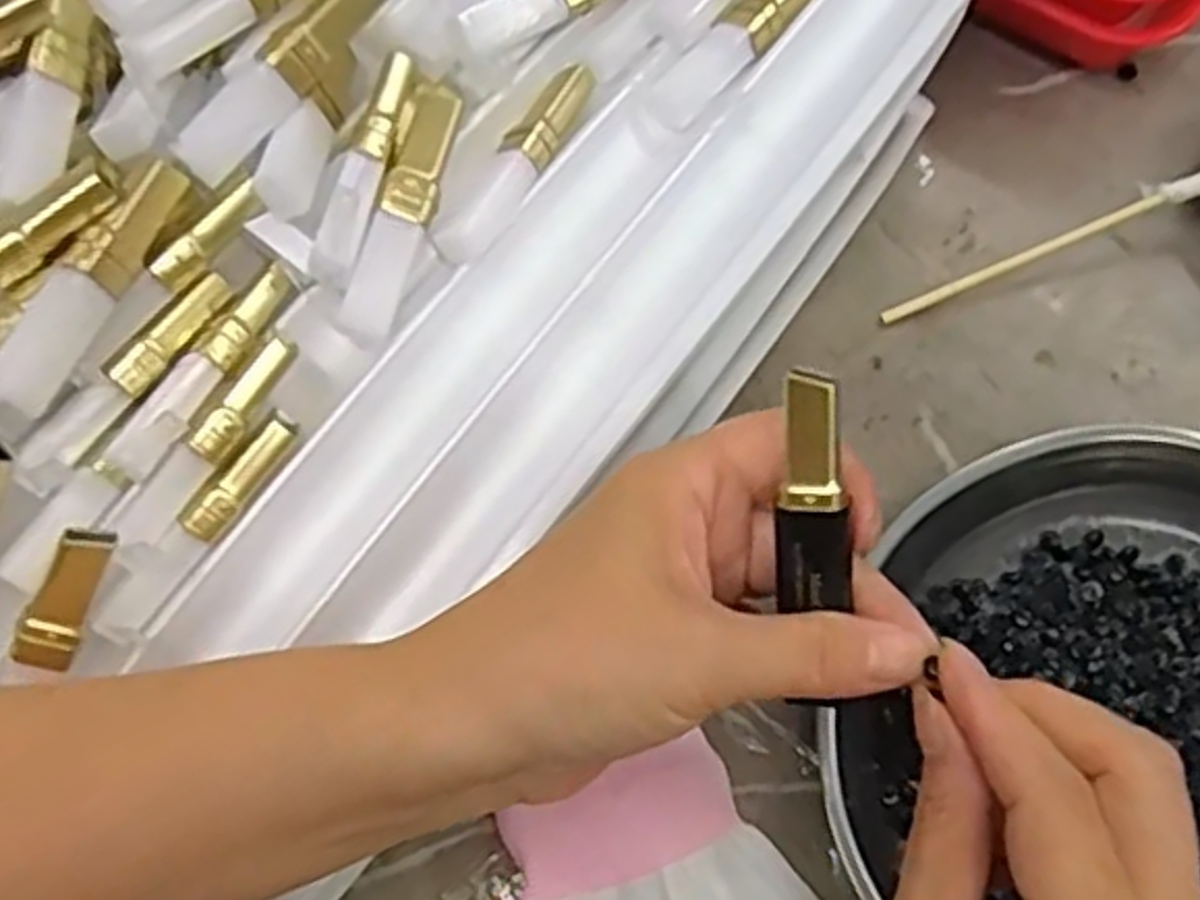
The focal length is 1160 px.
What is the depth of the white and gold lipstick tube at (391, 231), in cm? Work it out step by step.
Opposite edges: (446, 86), (357, 344)
True size ≈ 7.8 cm
Size in pixels = √((446 − 357)² + (344 − 86)²) = 273 px
Distance from the camera = focal length × true size ÷ size in pixels = 1160 × 7.8 ÷ 273 = 33.1 cm
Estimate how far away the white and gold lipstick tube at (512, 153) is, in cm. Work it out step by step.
Opposite edges: (588, 67), (447, 262)
True size ≈ 7.1 cm
Size in pixels = √((588 − 447)² + (262 − 67)²) = 241 px
Distance from the camera = focal length × true size ÷ size in pixels = 1160 × 7.1 ÷ 241 = 34.2 cm
